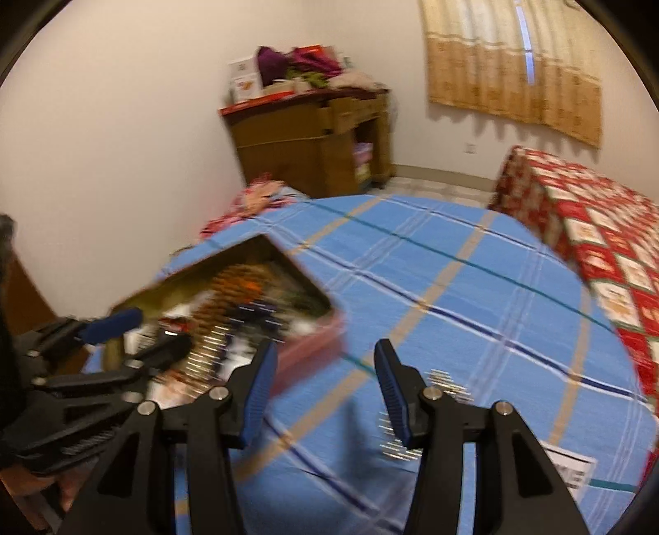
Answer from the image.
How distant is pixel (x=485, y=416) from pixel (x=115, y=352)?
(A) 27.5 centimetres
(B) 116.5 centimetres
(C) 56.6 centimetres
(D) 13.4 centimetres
(A)
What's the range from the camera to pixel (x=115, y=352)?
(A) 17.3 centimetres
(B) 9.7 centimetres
(A)
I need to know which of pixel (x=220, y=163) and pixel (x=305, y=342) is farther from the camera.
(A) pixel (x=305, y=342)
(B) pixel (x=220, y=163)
(B)
